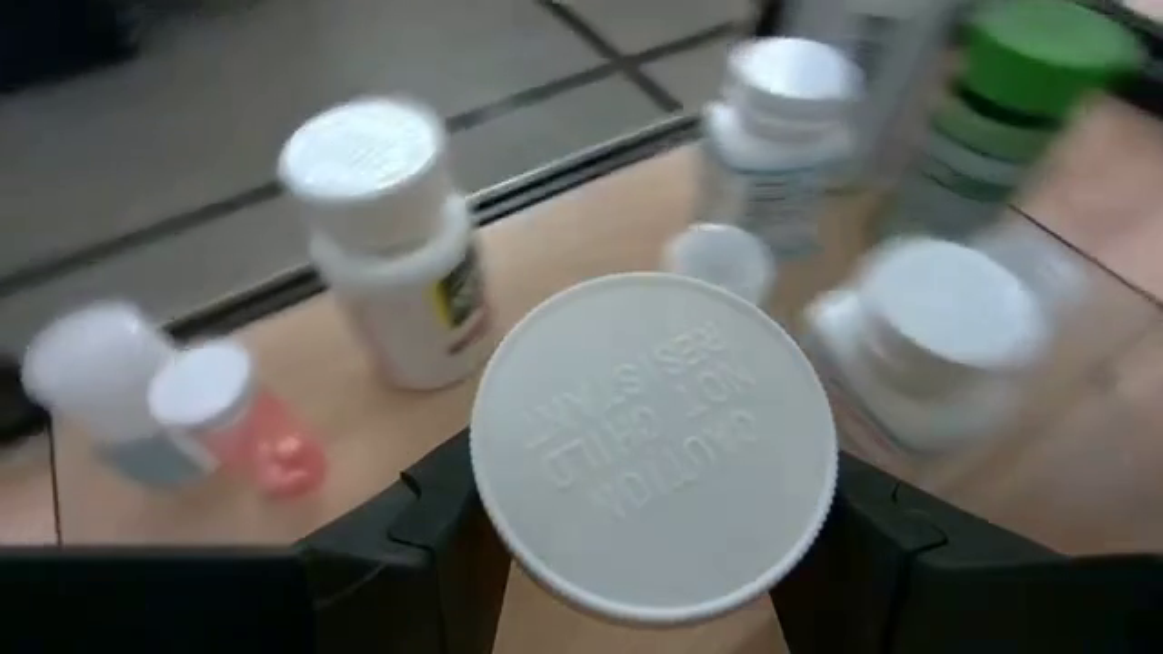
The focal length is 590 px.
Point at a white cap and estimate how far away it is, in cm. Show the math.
Pixel: (547, 547)
Edges: (471, 448), (836, 448)
Apparent size = 836 - 471 = 365 px
Actual size: about 4.4 cm
Distance from the camera = focal length * actual size / apparent size = 590 * 4.4 / 365 = 7.1 cm
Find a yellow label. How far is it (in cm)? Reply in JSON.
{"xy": [453, 298], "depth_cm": 19.5}
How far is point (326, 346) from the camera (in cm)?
24.2
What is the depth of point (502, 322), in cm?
24.2
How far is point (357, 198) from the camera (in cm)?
15.7
